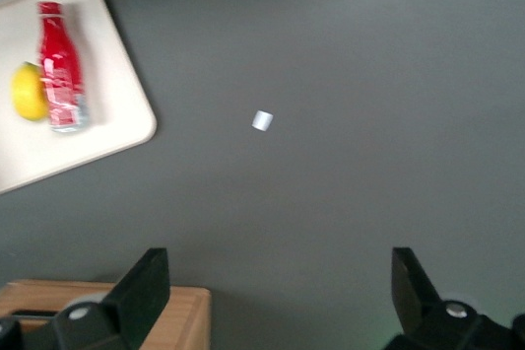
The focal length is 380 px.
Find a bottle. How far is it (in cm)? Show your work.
Location: (62, 79)
Edges: (50, 2), (70, 131)
Span in the image = √((70 − 50)² + (131 − 2)²) = 131 px
Actual span ≈ 18.9 cm
Distance from the camera = focal length × actual span ÷ span in the image = 380 × 18.9 ÷ 131 = 54.8 cm
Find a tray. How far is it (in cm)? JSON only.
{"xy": [23, 153], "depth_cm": 59.7}
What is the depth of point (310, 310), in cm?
67.2
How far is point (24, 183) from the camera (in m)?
0.604
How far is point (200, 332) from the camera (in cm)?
59.5
